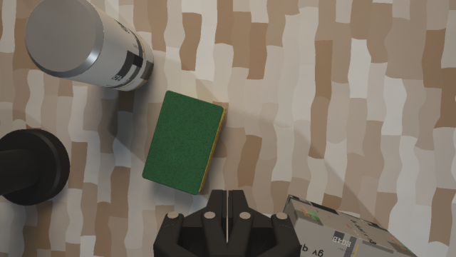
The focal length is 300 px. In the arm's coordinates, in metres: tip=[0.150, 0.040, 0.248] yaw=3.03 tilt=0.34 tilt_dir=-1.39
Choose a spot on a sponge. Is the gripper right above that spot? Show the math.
Sponge: at (184, 142)
Where the gripper would land: (244, 157)
Gap right in the image ≈ -0.062 m
Gap up in the image ≈ 0.019 m
Image right, in the arm's axes = (cos(yaw), sin(yaw)) = (cos(3.03), sin(3.03)) = (-0.994, 0.111)
Image up, in the arm's axes = (-sin(yaw), cos(yaw)) = (-0.111, -0.994)
Move = gap right × image right + gap up × image up = -0.062 × (-0.994, 0.111) + 0.019 × (-0.111, -0.994) = (0.060, -0.026) m
Goal = tip + move = (0.150, 0.040) + (0.060, -0.026) = (0.210, 0.014) m
Length of the move = √(0.060² + (-0.026)²) = 0.065 m
Lined up (within 0.02 m)? 0.065 ≥ 0.02, so no
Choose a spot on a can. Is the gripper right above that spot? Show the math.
Can: at (86, 46)
Where the gripper would land: (244, 157)
Gap right in the image ≈ -0.117 m
Gap up in the image ≈ 0.099 m
Image right, in the arm's axes = (cos(yaw), sin(yaw)) = (cos(3.03), sin(3.03)) = (-0.994, 0.111)
Image up, in the arm's axes = (-sin(yaw), cos(yaw)) = (-0.111, -0.994)
Move = gap right × image right + gap up × image up = -0.117 × (-0.994, 0.111) + 0.099 × (-0.111, -0.994) = (0.105, -0.111) m
Goal = tip + move = (0.150, 0.040) + (0.105, -0.111) = (0.255, -0.071) m
Length of the move = √(0.105² + (-0.111)²) = 0.153 m
Lined up (within 0.02 m)? 0.153 ≥ 0.02, so no
